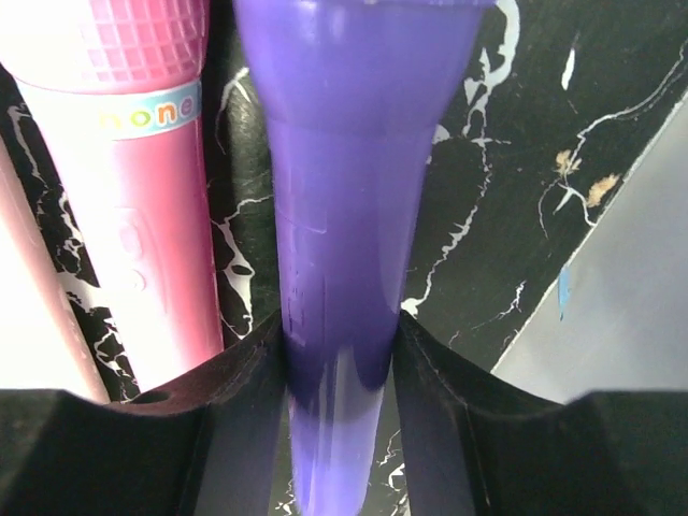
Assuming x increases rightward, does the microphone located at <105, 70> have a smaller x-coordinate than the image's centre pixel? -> Yes
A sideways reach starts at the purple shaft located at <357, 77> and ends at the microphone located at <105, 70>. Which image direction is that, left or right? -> Left
